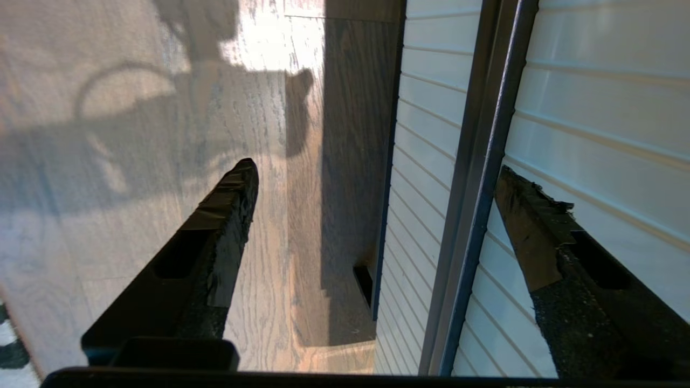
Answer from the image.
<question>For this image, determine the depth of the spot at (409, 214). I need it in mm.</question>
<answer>around 284 mm</answer>
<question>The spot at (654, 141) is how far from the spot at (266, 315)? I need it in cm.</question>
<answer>around 49.4 cm</answer>
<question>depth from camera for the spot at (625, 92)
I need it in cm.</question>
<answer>around 11.0 cm</answer>
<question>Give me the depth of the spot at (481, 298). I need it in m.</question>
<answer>around 0.193 m</answer>
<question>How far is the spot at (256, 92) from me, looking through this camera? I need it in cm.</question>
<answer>around 37.7 cm</answer>
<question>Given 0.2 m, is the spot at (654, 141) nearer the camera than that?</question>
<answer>yep</answer>
